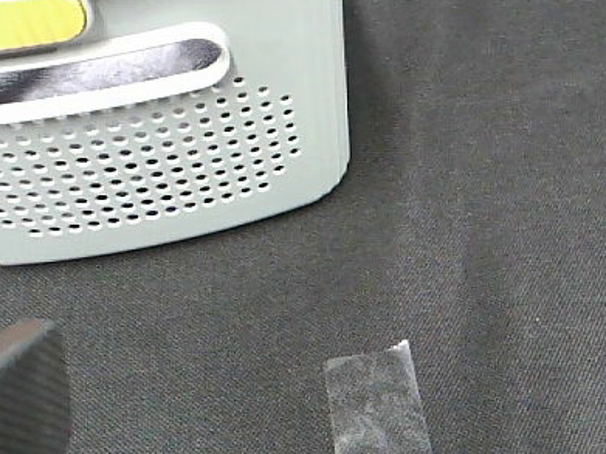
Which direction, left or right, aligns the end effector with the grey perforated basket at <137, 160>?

Left

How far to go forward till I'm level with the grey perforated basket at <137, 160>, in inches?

10.5 in

